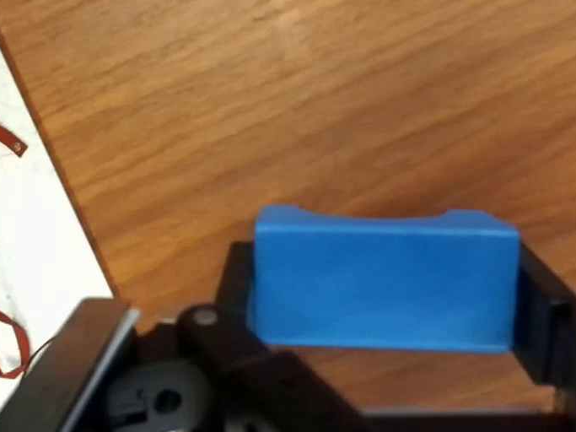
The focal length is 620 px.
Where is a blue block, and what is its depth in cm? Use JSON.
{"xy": [386, 282], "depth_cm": 14.6}
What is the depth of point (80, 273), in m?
1.015
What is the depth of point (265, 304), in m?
0.148
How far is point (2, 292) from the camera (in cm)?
104.4
